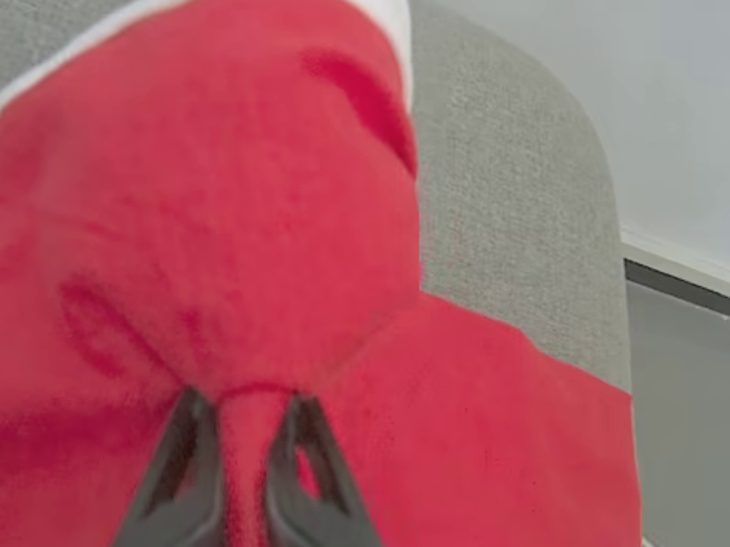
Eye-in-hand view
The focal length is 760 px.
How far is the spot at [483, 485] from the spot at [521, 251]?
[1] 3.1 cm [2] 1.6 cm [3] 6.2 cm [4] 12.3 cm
4
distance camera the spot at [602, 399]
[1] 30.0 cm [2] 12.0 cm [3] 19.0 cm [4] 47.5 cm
1
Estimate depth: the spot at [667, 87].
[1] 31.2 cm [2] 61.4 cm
2
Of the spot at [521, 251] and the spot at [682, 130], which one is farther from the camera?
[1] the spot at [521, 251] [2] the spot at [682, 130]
2
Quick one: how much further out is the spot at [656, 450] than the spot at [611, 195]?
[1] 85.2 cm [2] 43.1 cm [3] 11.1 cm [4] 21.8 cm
2
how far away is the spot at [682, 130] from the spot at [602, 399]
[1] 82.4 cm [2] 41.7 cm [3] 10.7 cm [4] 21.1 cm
2
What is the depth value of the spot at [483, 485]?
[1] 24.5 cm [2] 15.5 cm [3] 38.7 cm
1
